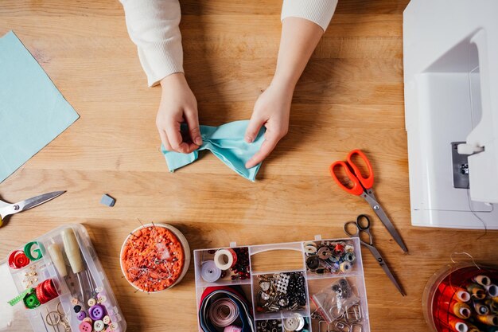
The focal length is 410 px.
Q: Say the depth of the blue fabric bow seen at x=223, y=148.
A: 77.3 cm
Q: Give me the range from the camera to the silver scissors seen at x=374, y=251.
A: 74.7 cm
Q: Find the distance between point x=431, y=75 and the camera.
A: 69.9 cm
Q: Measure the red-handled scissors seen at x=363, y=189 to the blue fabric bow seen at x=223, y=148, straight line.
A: 27.1 cm
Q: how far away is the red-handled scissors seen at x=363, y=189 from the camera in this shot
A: 75.7 cm
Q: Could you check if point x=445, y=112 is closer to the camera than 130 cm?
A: Yes
